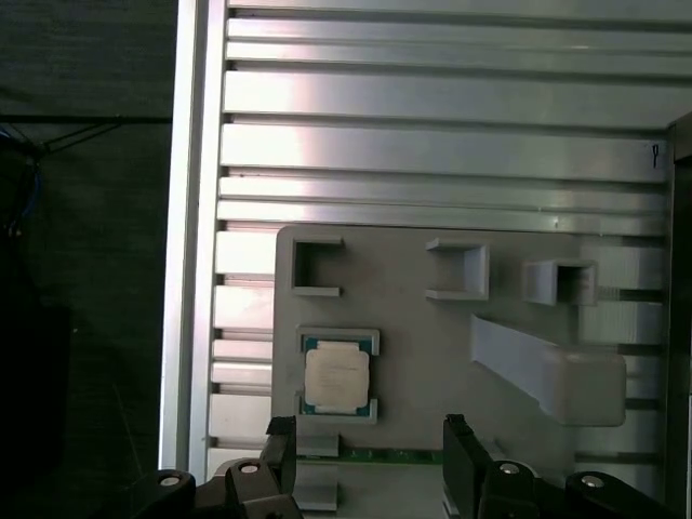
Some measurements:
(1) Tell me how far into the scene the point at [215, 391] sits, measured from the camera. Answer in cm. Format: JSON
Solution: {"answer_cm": 31.7}
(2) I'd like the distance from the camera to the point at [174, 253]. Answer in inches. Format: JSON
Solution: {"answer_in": 12.4}
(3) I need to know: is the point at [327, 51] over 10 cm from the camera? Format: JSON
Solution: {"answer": true}
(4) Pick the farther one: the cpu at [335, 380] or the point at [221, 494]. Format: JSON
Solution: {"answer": "cpu at [335, 380]"}
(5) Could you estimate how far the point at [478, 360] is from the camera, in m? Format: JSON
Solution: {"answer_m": 0.296}
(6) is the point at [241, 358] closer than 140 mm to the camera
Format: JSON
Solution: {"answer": false}
